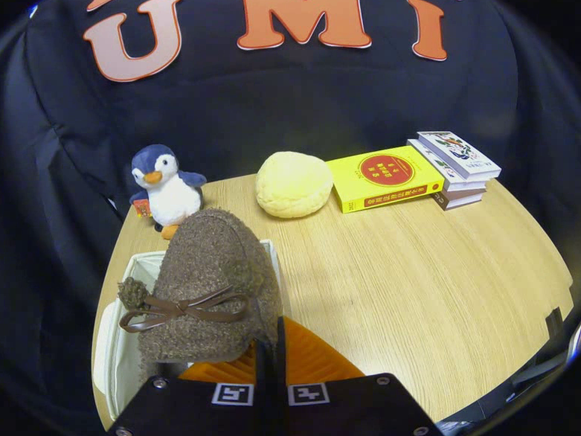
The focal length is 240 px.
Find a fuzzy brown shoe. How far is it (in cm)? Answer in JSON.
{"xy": [210, 285], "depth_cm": 12.4}
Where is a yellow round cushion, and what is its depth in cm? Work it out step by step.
Pixel: (294, 184)
Endpoints: (255, 180), (330, 191)
Span in the image = √((330 − 255)² + (191 − 180)²) = 76 px
True span ≈ 15.5 cm
Distance = focal length × true span / span in the image = 240 × 15.5 / 76 = 48.9 cm
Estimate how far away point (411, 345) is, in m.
0.286
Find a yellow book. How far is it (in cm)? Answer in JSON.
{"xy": [384, 177], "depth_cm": 51.6}
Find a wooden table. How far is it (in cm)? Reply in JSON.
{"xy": [422, 277], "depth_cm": 37.5}
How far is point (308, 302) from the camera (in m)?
0.378
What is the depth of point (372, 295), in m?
0.371
